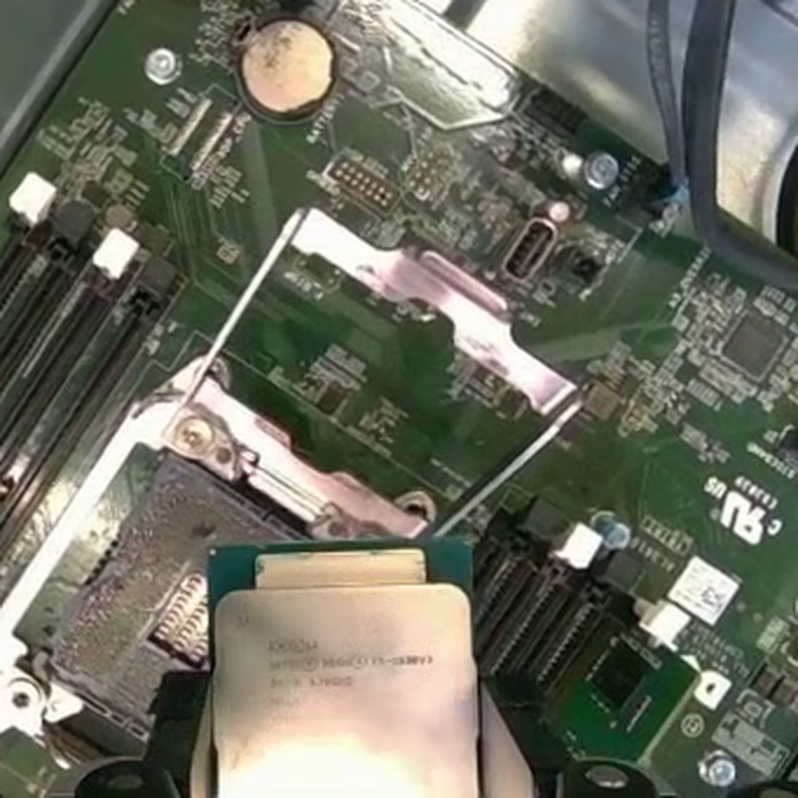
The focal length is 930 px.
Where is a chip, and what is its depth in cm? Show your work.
Pixel: (754, 345)
Edges: (738, 368), (772, 319)
Apparent span = √((772 − 738)² + (368 − 319)²) = 60 px
Real span ≈ 1.4 cm
Distance = focal length × real span / apparent span = 930 × 1.4 / 60 = 21.7 cm
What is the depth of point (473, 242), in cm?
21.0
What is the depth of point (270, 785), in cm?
15.2
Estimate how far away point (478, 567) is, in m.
0.207
